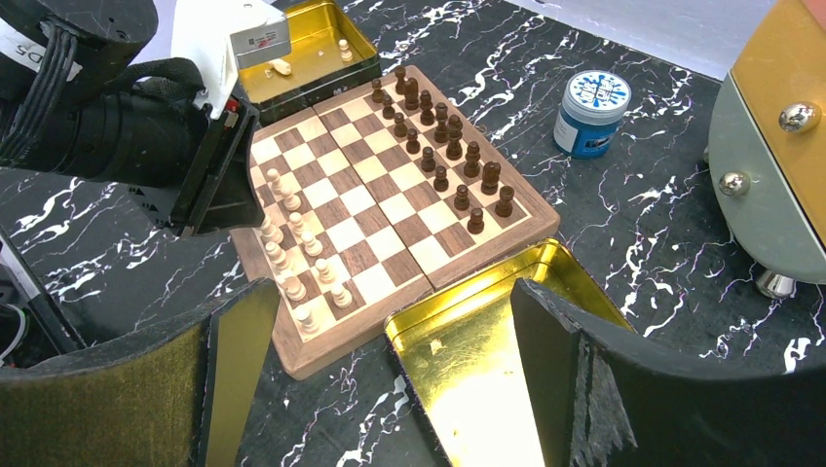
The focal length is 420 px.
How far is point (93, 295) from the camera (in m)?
0.430
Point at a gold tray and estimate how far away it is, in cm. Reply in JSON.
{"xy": [451, 336], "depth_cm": 37.4}
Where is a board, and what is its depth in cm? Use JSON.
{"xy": [388, 226], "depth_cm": 41.4}
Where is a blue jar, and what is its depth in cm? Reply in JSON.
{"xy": [597, 91], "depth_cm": 42.9}
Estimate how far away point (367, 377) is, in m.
0.366
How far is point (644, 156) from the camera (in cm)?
47.0
